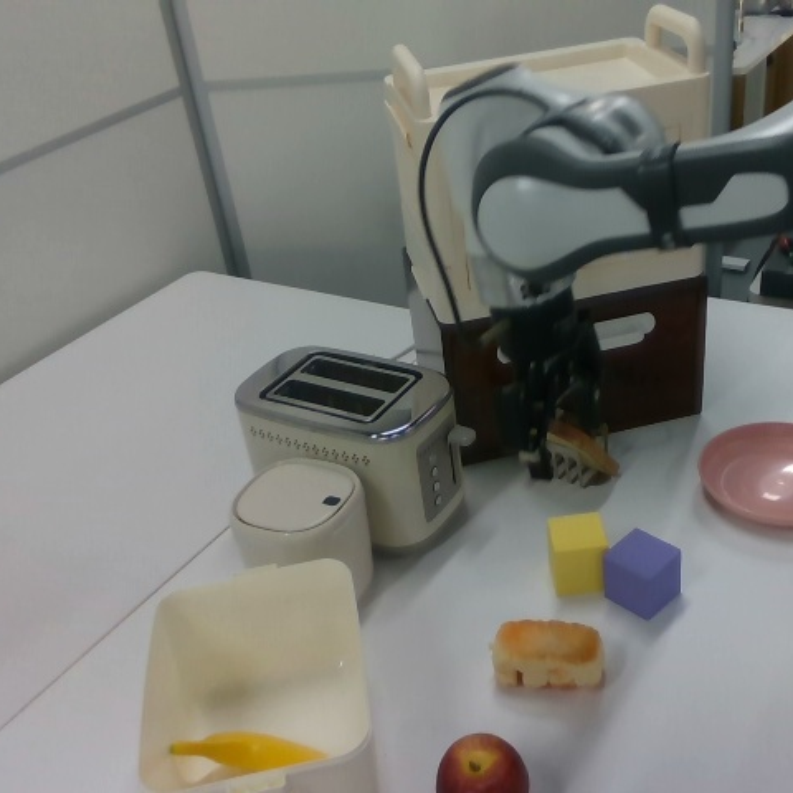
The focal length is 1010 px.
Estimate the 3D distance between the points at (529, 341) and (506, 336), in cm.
2.2
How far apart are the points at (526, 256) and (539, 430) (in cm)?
22.6
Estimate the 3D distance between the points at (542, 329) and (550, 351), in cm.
2.1
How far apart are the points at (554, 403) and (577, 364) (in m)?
0.047
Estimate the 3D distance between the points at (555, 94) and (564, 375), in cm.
25.5
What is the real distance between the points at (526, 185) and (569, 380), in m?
0.278
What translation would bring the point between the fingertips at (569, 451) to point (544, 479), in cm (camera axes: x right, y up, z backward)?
-2.6, -2.4, 3.5
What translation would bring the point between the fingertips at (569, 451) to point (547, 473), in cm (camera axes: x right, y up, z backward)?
-2.3, -1.7, 4.2
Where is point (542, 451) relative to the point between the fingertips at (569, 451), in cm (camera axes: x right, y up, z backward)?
-2.8, 0.3, 5.2
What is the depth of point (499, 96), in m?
0.771
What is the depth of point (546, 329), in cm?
85.5
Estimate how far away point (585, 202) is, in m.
0.667
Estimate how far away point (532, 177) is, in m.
0.676
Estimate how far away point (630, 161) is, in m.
0.654
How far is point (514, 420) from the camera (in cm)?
86.5
